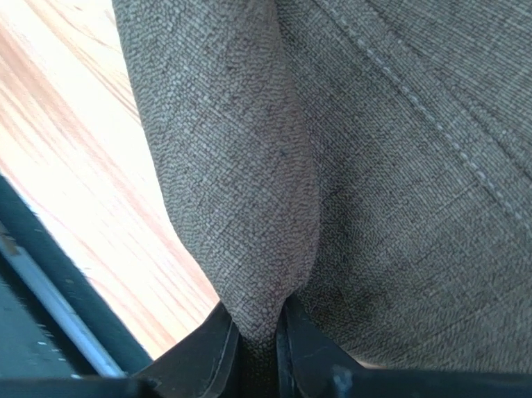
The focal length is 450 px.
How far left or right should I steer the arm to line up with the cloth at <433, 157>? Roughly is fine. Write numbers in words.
Right by five centimetres

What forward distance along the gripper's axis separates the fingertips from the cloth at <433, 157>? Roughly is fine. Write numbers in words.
Two centimetres

